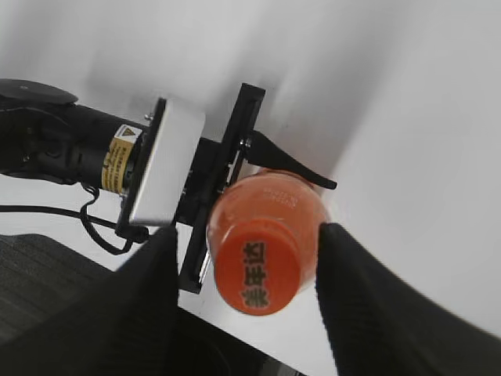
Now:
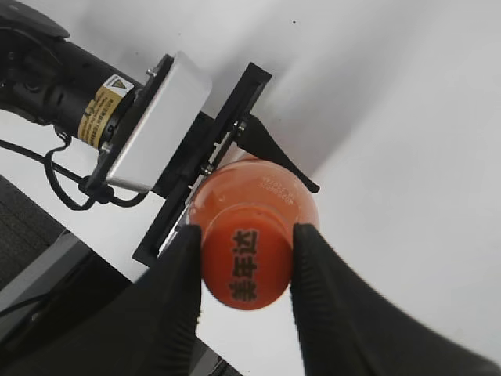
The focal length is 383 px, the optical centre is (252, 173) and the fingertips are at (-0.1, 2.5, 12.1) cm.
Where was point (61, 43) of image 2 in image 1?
[71, 108]
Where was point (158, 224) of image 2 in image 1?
[192, 251]
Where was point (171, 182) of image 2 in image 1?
[193, 209]
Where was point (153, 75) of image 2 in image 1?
[151, 119]
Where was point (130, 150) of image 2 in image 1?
[144, 191]
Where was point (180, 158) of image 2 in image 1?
[195, 186]
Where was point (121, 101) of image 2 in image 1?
[133, 147]
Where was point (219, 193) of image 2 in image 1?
[228, 211]
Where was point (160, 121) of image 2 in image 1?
[164, 159]
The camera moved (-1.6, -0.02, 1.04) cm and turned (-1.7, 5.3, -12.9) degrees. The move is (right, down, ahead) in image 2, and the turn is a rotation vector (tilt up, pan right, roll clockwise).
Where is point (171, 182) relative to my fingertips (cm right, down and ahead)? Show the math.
Match in image 1: (193, 209)
Lens distortion: small
Corrected for the turn = (193, 209) rotated by (1.7, -5.3, 12.9) degrees = (151, 180)
Parallax in x = 151 - 171 = -20 px
Pixels from centre = 151 - 252 = -101 px
Depth = (focal length × move right - pixels from centre × move ahead) / parallax = (383 × (-1.6) - (-101) × 1.04) / (-20) = (-612.8 - (-105.04)) / (-20) = -507.76 / (-20) = 25.4 cm
Right of the camera = (x - centre x) × depth / focal length = (171 - 252) × 25.4 / 383 = -5.4 cm
Down from the camera = (y - centre y) × depth / focal length = (182 - 173) × 25.4 / 383 = 0.6 cm
From the fingertips = (right, down, depth) - fingertips = (-5.4, 0.6, 25.4) - (-0.1, 2.5, 12.1) = (-5.3, -1.9, 13.3) cm
Would the fingertips close on that exact spot? no
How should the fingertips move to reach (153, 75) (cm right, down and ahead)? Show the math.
Match in image 1: (151, 119)
Lens distortion: small
Corrected for the turn = (151, 119) rotated by (1.7, -5.3, 12.9) degrees = (128, 80)
Parallax in x = 128 - 153 = -25 px
Pixels from centre = 128 - 252 = -124 px
Depth = (focal length × move right - pixels from centre × move ahead) / parallax = (383 × (-1.6) - (-124) × 1.04) / (-25) = (-612.8 - (-128.96)) / (-25) = -483.84 / (-25) = 19.4 cm
Right of the camera = (x - centre x) × depth / focal length = (153 - 252) × 19.4 / 383 = -5.0 cm
Down from the camera = (y - centre y) × depth / focal length = (75 - 173) × 19.4 / 383 = -5.0 cm
From the fingertips = (right, down, depth) - fingertips = (-5.0, -5.0, 19.4) - (-0.1, 2.5, 12.1) = (-4.9, -7.5, 7.3) cm
Would the fingertips close on that exact spot? no
